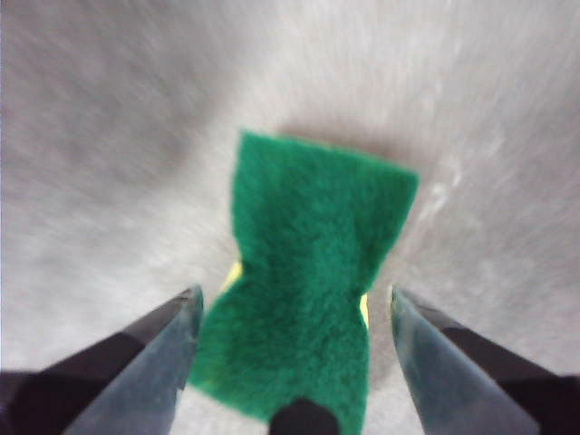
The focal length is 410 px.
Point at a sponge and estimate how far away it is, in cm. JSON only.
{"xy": [321, 210], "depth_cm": 14.3}
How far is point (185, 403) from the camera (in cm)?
17.9
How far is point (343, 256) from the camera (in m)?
0.144
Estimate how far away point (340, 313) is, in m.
0.144
